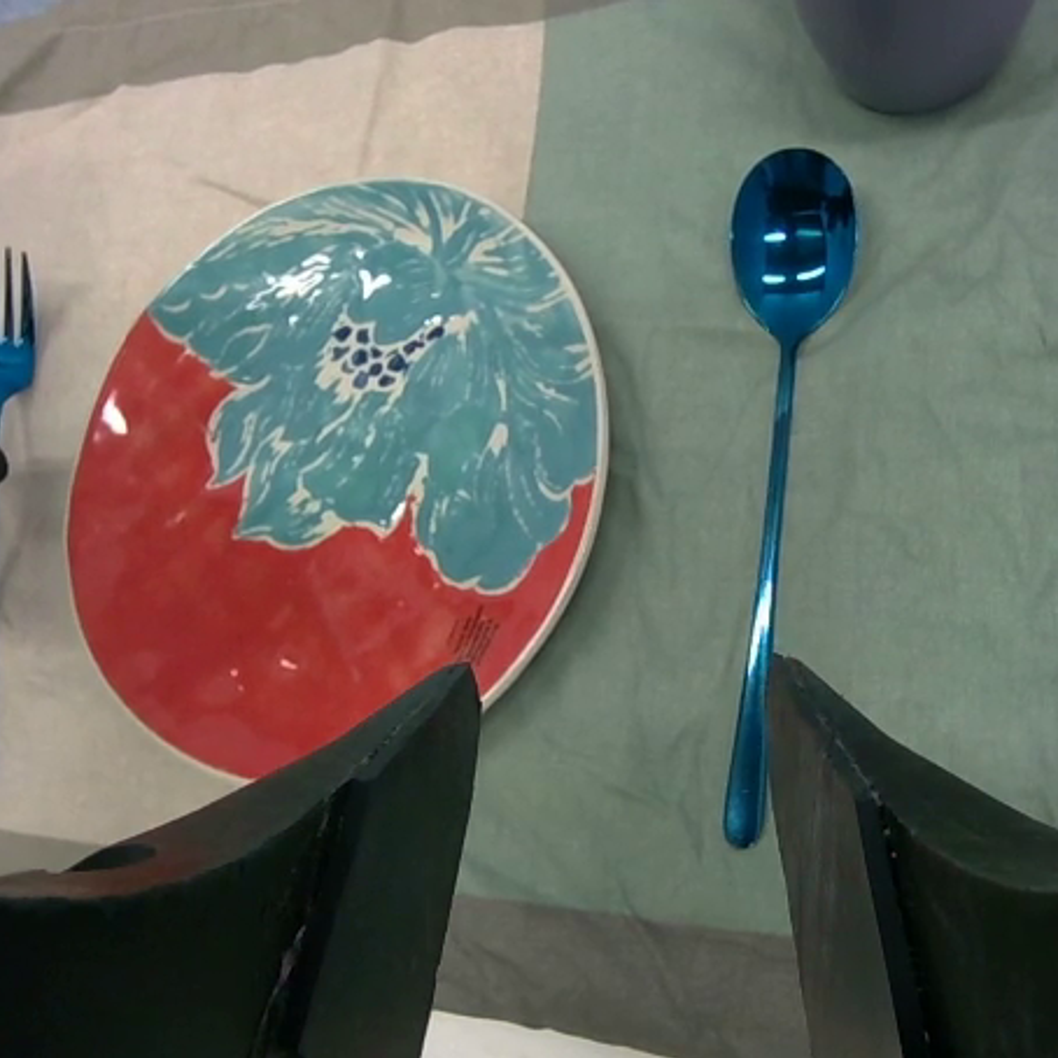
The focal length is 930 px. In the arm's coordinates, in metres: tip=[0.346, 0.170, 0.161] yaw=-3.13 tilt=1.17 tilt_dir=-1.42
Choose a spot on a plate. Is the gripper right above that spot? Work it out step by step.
Plate: pixel (339, 478)
Spot straight below the gripper: (770, 745)
Offset right in the image ≈ -0.146 m
Offset up in the image ≈ 0.097 m
Image right, in the arm's axes = (cos(yaw), sin(yaw)) = (cos(-3.13), sin(-3.13)) = (-1.000, -0.012)
Image up, in the arm's axes = (-sin(yaw), cos(yaw)) = (0.012, -1.000)
Move = offset right * image right + offset up * image up = -0.146 * (-1.000, -0.012) + 0.097 * (0.012, -1.000) = (0.147, -0.095) m
Goal = tip + move = (0.346, 0.170) + (0.147, -0.095) = (0.493, 0.075) m
Length of the move = sqrt(0.147^2 + (-0.095)^2) = 0.175 m
Lined up (within 0.02 m)? 0.175 >= 0.02, so no
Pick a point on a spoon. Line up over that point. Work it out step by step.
Spoon: pixel (795, 231)
Spot straight below the gripper: (770, 745)
Offset right in the image ≈ 0.020 m
Offset up in the image ≈ 0.148 m
Image right, in the arm's axes = (cos(yaw), sin(yaw)) = (cos(-3.13), sin(-3.13)) = (-1.000, -0.012)
Image up, in the arm's axes = (-sin(yaw), cos(yaw)) = (0.012, -1.000)
Move = offset right * image right + offset up * image up = 0.020 * (-1.000, -0.012) + 0.148 * (0.012, -1.000) = (-0.018, -0.148) m
Goal = tip + move = (0.346, 0.170) + (-0.018, -0.148) = (0.328, 0.022) m
Length of the move = sqrt((-0.018)^2 + (-0.148)^2) = 0.149 m
Lined up before moving (within 0.02 m)? 0.149 >= 0.02, so no
